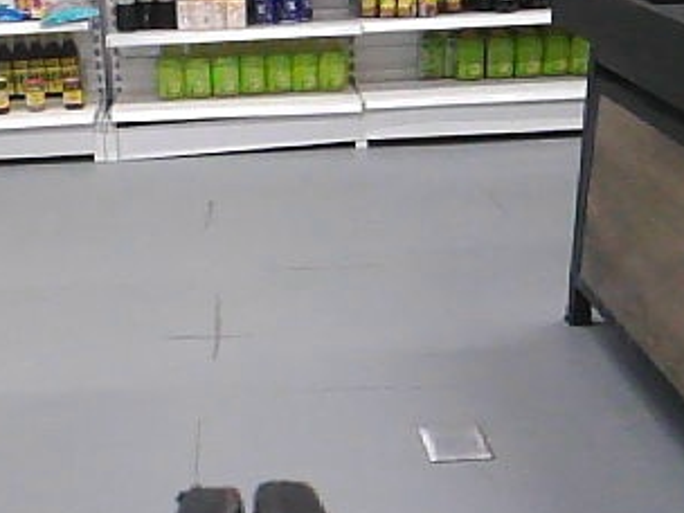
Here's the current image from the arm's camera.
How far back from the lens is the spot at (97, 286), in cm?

282.3 cm

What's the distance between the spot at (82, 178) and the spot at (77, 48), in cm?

66.9 cm

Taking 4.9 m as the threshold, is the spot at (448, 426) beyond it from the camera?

no

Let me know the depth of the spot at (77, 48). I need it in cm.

417.1 cm

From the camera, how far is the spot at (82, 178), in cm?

376.8 cm

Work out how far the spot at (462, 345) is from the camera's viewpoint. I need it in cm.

247.0 cm

